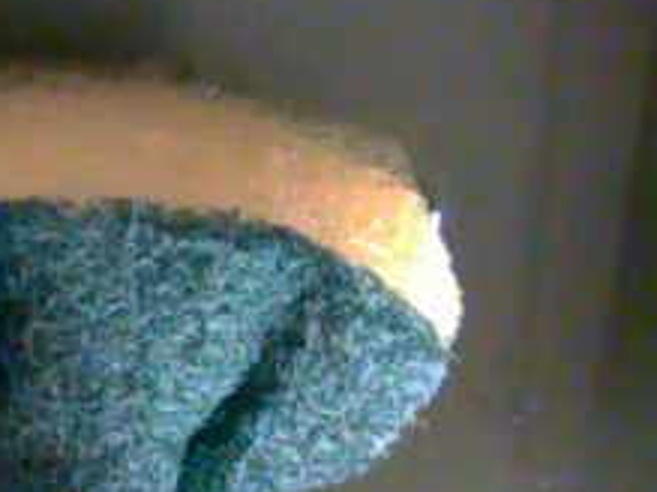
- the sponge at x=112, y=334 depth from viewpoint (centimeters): 7.5
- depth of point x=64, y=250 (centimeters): 7.4
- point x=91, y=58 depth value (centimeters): 8.3
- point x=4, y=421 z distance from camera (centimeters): 7.5
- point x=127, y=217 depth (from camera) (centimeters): 7.5
